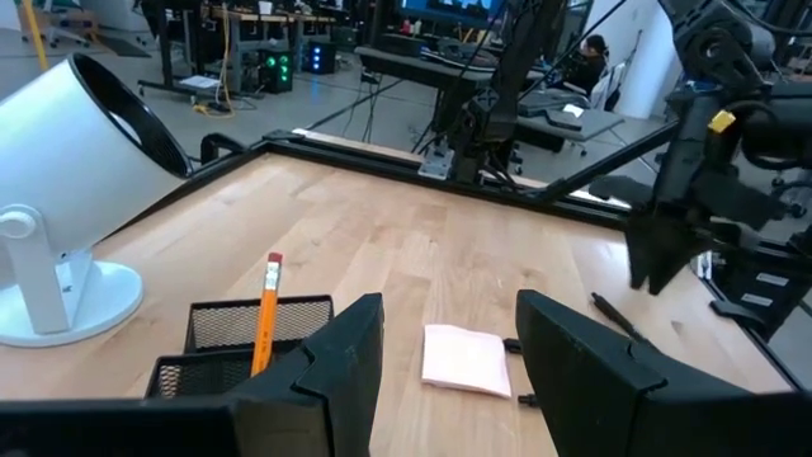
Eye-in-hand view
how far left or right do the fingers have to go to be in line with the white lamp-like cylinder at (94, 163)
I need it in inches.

left by 8.4

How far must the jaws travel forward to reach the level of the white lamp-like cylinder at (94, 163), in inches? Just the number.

6.4

